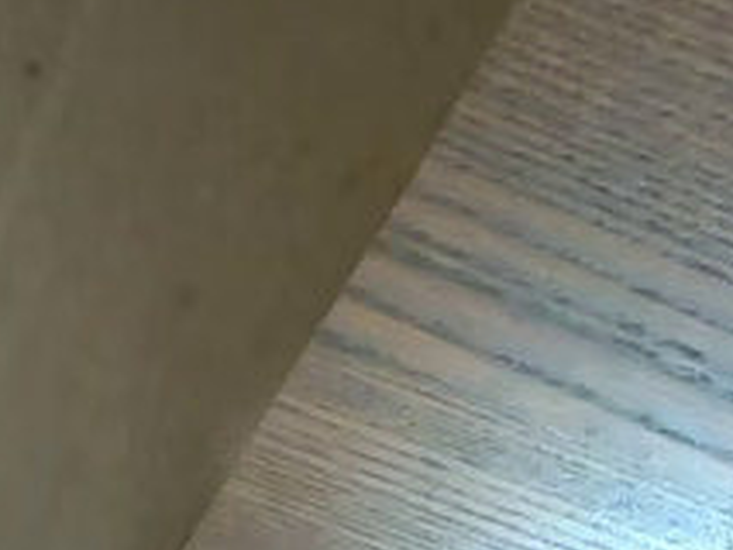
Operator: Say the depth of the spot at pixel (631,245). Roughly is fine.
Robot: 18 cm
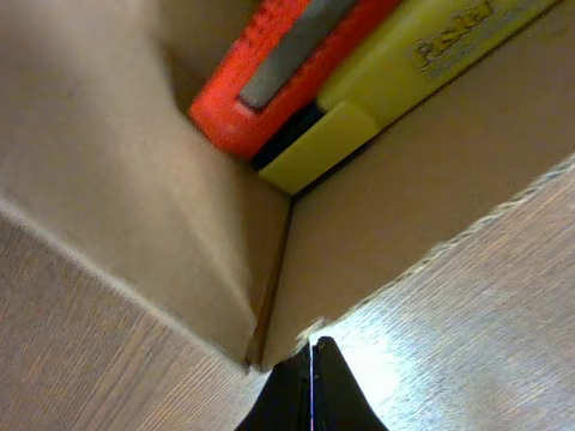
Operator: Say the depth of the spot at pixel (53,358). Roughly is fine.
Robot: 24 cm
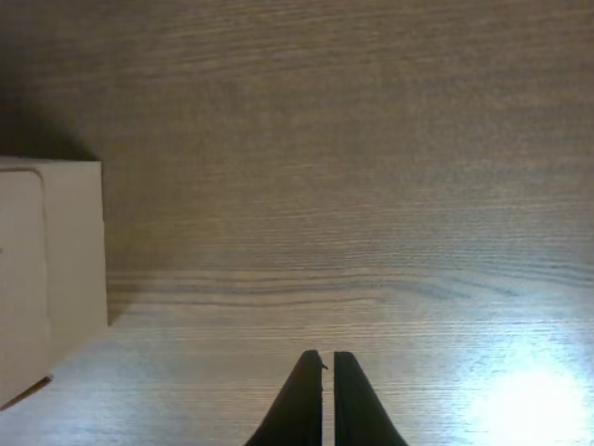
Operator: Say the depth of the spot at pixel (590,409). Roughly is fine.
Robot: 29 cm
